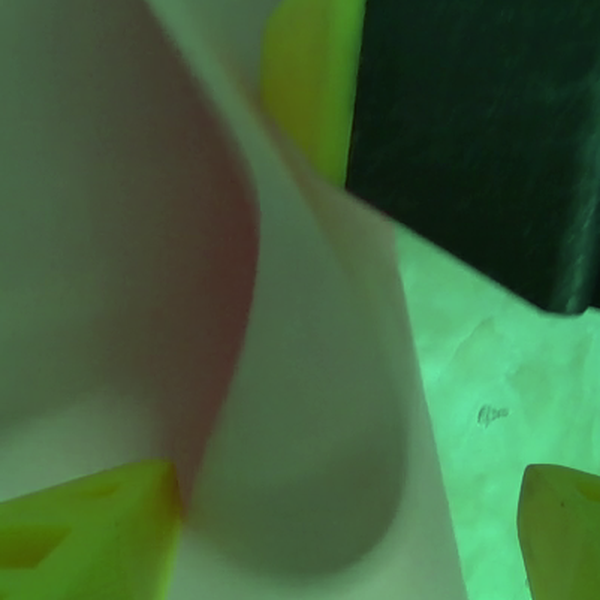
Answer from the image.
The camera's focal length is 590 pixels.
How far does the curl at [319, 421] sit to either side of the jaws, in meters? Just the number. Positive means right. -0.008
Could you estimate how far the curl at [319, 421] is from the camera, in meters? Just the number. 0.145
